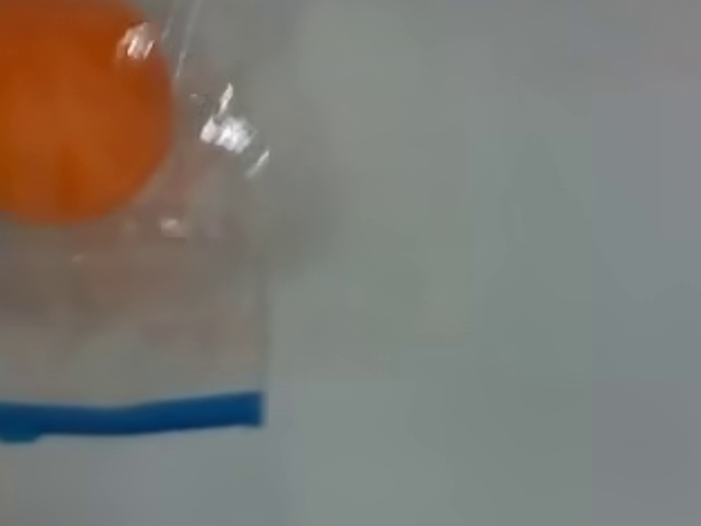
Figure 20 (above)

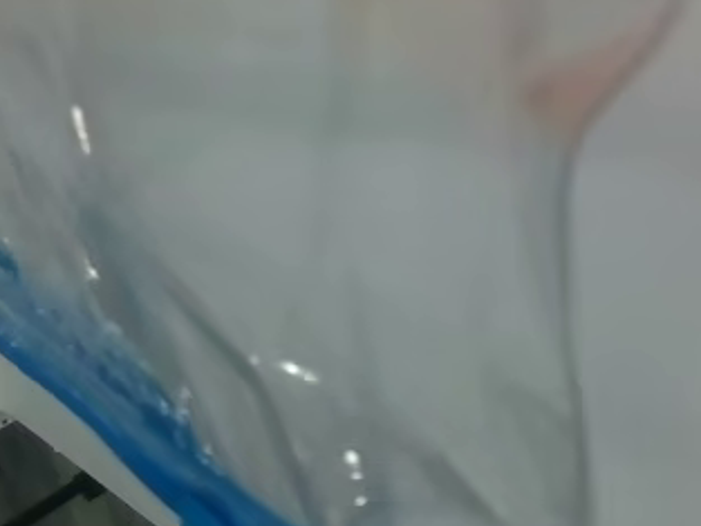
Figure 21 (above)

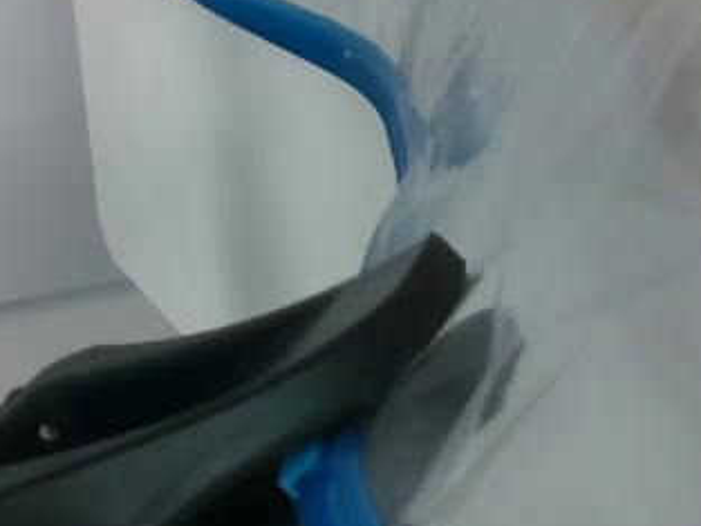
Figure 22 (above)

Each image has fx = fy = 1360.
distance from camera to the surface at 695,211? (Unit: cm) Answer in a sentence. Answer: From the viewpoint of this photo, the surface at 695,211 is 31.5 cm away.
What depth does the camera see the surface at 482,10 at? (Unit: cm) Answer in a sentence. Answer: The distance from the camera to the surface at 482,10 is 37.5 cm.
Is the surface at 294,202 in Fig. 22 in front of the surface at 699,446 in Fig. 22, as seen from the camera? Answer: no
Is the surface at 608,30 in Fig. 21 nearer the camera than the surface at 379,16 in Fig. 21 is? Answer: yes
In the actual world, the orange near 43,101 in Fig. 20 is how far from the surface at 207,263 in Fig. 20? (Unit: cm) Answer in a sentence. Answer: Between the orange near 43,101 in Fig. 20 and the surface at 207,263 in Fig. 20, the distance is 7.6 cm.
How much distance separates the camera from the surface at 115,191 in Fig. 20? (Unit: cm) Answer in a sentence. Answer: The distance from the camera to the surface at 115,191 in Fig. 20 is 43.1 cm.
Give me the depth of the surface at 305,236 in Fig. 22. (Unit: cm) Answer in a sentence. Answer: The camera is separated from the surface at 305,236 in Fig. 22 by 53.6 cm.
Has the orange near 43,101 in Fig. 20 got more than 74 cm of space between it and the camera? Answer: no
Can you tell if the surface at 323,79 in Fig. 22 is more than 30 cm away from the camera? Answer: yes
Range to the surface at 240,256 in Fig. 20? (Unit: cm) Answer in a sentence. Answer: The picture puts the surface at 240,256 in Fig. 20 at a depth of 44.6 cm.
